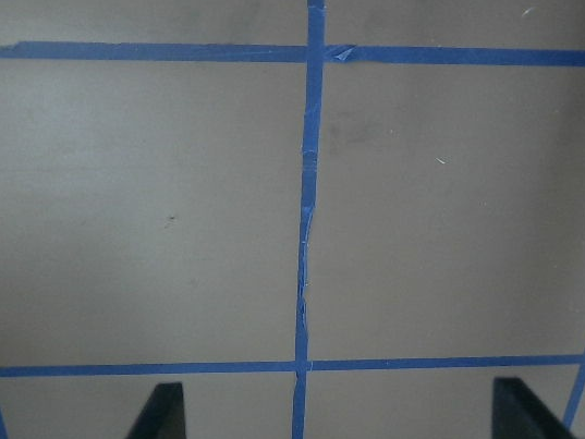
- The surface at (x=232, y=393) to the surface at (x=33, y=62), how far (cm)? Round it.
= 28
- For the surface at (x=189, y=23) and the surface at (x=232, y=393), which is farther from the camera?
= surface at (x=232, y=393)
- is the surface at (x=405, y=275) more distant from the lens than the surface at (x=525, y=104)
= yep
